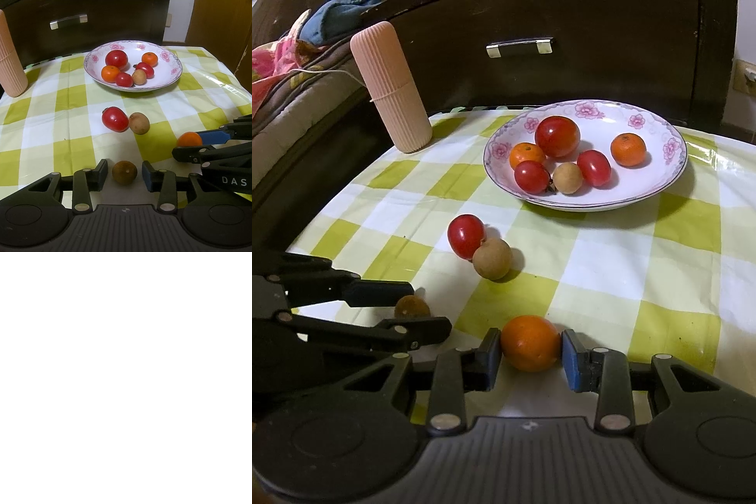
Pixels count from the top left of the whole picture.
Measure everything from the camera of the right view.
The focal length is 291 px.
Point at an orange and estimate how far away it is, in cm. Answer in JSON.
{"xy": [530, 343], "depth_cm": 13.1}
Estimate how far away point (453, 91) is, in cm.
39.9
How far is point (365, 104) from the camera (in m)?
0.40
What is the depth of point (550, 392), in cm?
15.6
